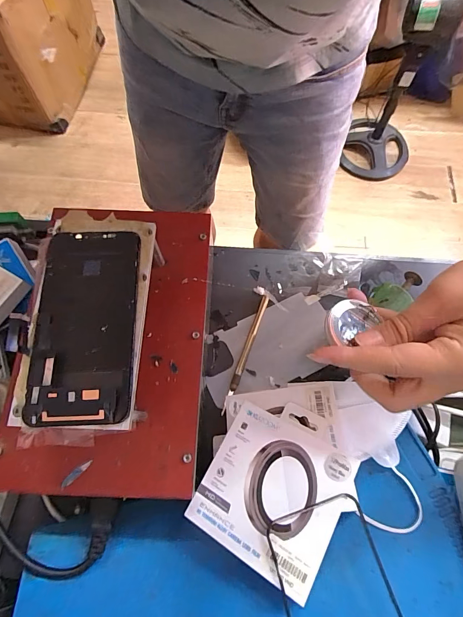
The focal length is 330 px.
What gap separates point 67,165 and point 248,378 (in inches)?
57.98

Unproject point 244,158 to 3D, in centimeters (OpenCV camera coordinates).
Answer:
(5.7, -64.1, 143.0)

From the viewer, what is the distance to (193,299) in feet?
1.004

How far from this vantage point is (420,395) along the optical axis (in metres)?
0.232

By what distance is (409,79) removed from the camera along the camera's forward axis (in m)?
1.170

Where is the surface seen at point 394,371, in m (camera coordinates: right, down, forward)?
(0.107, 0.041, 0.213)

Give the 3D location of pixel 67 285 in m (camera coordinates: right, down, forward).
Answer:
(-0.123, -0.017, 0.249)

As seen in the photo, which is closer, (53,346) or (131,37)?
(53,346)

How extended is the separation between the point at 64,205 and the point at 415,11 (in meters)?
1.376

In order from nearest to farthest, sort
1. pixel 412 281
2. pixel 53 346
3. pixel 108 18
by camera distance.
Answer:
pixel 53 346 → pixel 412 281 → pixel 108 18

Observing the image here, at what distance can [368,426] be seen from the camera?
0.298m

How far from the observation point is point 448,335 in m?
0.211

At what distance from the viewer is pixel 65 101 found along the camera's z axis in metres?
1.426

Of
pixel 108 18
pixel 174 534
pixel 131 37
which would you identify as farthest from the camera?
pixel 108 18

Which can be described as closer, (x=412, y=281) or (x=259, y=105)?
(x=412, y=281)

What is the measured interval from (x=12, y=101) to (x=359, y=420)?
1713 mm

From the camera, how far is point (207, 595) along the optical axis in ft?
0.841

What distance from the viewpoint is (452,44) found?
3.415 ft

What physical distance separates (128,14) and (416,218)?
1.315m

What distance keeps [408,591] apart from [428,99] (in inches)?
77.30

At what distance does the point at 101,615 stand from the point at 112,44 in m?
2.138

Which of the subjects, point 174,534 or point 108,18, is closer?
point 174,534

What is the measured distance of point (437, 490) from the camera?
26.4 centimetres
